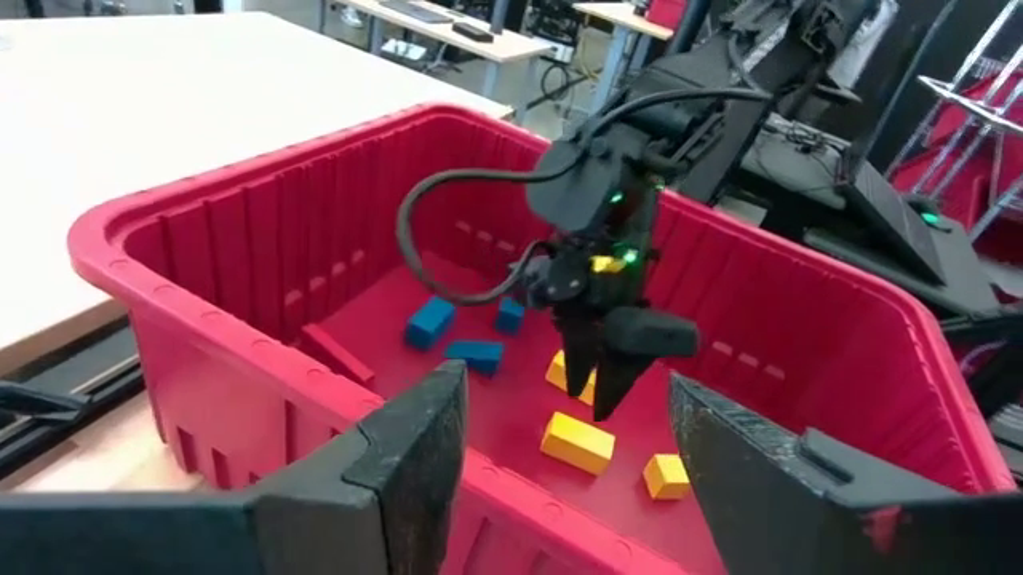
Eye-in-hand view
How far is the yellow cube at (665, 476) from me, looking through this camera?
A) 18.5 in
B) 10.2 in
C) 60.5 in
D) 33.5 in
A
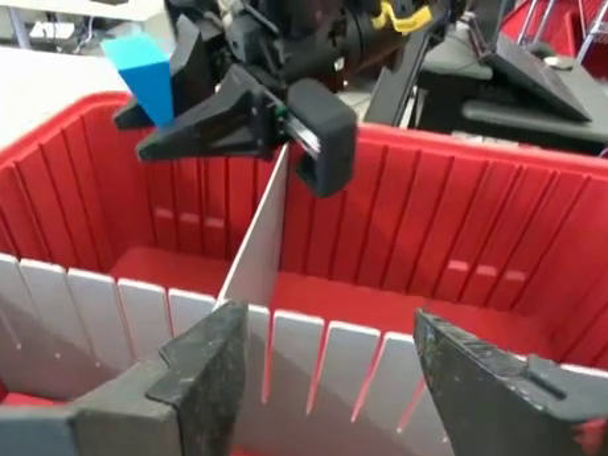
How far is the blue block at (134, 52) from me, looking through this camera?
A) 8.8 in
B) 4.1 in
A
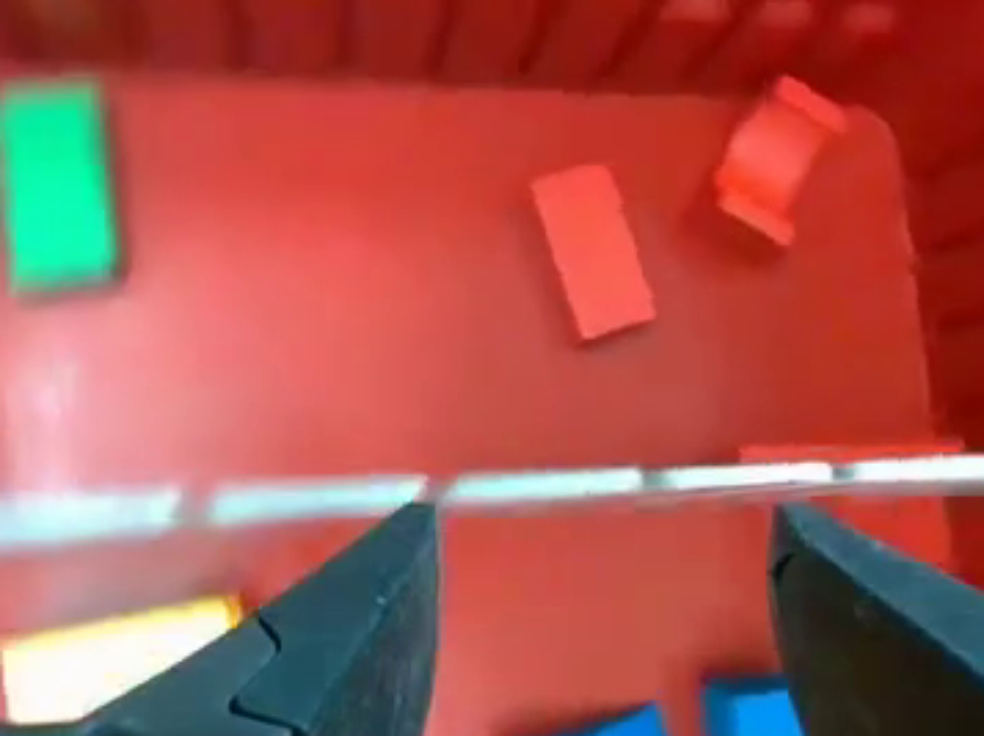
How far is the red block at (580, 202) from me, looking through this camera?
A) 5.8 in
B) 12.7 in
B
